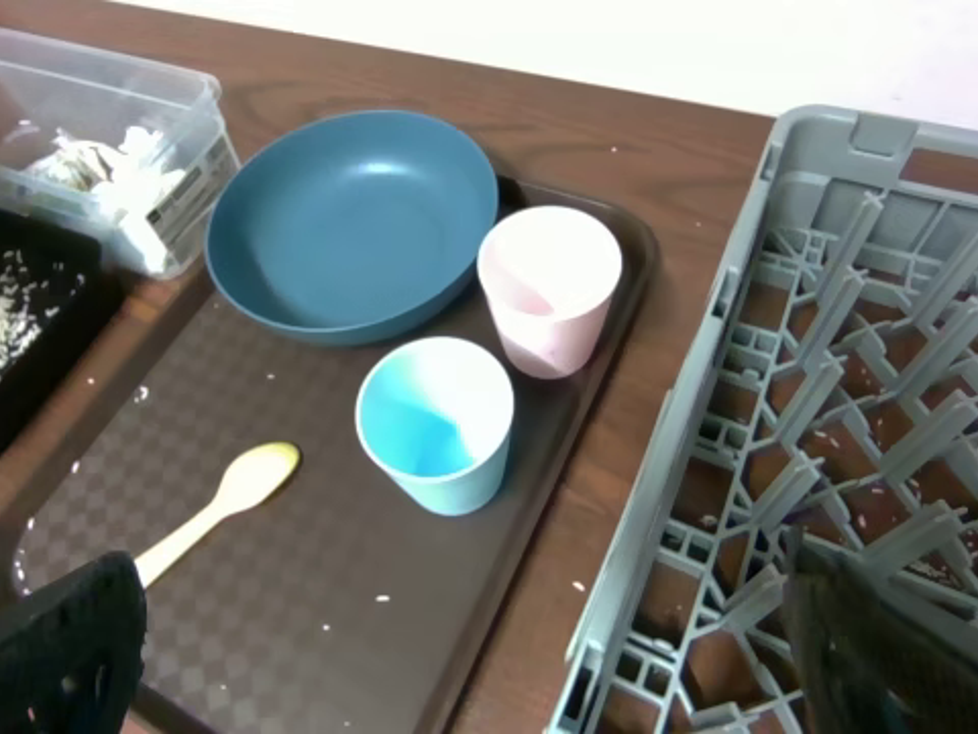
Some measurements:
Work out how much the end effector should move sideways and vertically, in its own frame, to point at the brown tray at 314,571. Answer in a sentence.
Move the gripper 7.6 cm to the left and 18.6 cm down.
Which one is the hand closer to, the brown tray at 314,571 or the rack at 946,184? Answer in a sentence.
Between the brown tray at 314,571 and the rack at 946,184, the end effector is closest to the brown tray.
